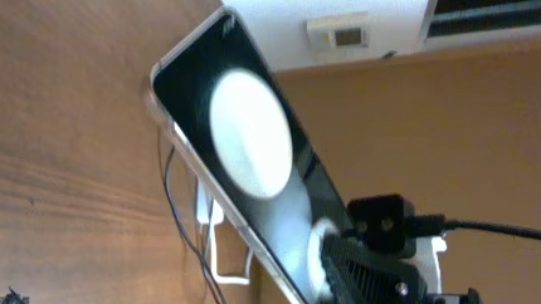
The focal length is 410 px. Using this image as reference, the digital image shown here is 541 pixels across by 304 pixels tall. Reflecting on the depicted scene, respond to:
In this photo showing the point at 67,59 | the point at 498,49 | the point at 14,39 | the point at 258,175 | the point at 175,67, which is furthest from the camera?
the point at 498,49

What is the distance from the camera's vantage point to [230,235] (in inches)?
30.04

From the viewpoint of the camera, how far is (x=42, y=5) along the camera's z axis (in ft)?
1.05

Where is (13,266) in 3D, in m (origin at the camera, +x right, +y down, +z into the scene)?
(-0.187, 0.083, 0.273)

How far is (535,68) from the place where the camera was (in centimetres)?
98.1

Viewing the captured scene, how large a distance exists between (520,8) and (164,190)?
792 mm

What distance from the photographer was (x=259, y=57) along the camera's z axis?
18.9cm

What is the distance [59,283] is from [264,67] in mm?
260

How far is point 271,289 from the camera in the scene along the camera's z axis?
97.5 cm

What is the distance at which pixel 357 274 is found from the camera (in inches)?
8.41

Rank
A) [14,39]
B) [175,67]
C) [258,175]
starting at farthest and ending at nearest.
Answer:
1. [14,39]
2. [258,175]
3. [175,67]

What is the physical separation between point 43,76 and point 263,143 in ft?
0.77

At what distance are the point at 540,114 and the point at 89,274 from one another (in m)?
0.97

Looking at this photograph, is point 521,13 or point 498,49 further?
point 498,49

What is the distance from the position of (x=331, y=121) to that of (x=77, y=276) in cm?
79.2

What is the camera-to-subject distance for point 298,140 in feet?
0.66

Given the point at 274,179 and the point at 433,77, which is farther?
the point at 433,77

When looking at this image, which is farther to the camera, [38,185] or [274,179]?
[38,185]

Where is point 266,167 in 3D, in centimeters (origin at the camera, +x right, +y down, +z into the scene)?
(-0.2, 0.7, 17.8)

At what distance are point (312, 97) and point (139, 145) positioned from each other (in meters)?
0.67

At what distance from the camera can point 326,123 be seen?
3.416 ft

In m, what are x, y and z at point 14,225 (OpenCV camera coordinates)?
(-0.187, 0.053, 0.277)

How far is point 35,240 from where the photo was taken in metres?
0.30
